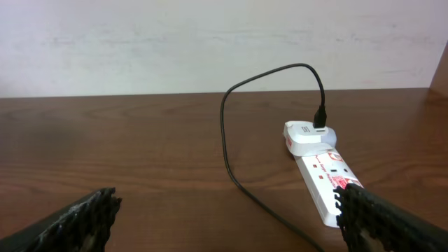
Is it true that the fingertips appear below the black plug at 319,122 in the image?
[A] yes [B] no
[A] yes
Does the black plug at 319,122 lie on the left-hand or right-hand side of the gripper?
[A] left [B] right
[B] right
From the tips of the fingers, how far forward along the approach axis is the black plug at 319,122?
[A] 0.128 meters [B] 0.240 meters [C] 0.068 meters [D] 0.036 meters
[B] 0.240 meters
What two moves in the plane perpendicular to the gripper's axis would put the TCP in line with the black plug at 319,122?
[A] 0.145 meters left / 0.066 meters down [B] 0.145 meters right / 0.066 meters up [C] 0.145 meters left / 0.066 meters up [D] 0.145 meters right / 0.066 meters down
[D] 0.145 meters right / 0.066 meters down
